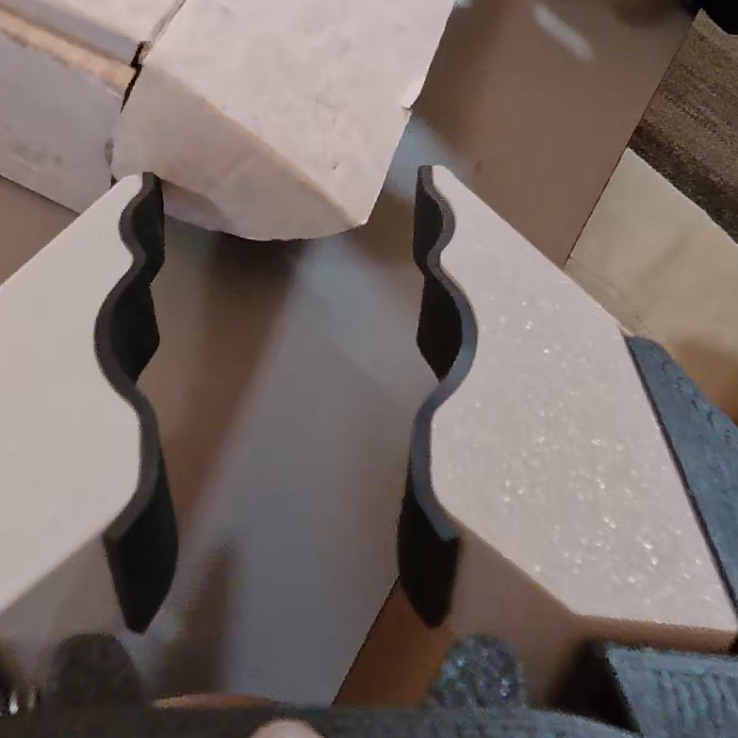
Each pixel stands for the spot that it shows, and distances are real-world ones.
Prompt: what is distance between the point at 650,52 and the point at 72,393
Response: 26.7cm.

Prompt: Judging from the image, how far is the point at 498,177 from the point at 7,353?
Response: 17.4cm.

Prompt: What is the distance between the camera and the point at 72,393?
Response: 8.3cm.

